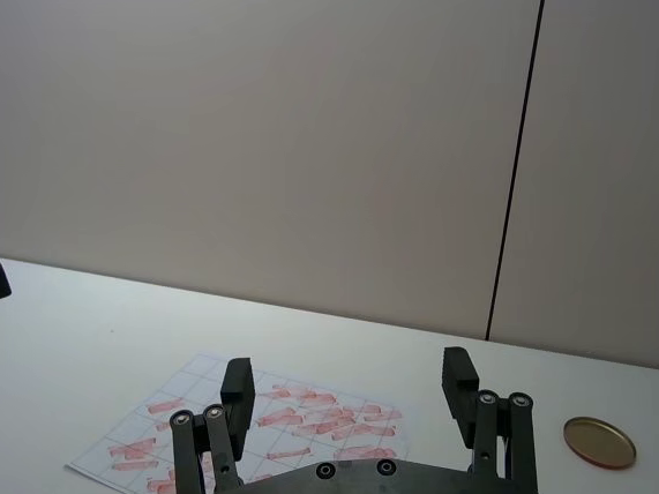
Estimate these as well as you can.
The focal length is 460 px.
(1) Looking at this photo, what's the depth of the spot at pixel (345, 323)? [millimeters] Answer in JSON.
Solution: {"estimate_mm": 658}
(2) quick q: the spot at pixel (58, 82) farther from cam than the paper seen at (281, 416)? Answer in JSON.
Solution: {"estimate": true}
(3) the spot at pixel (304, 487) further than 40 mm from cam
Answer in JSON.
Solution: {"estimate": true}
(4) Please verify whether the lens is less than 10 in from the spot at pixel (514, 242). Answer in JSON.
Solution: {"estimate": false}
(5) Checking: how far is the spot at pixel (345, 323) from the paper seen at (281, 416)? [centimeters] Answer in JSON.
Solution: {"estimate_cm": 19.7}
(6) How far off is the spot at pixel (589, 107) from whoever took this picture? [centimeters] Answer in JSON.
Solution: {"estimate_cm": 49.2}
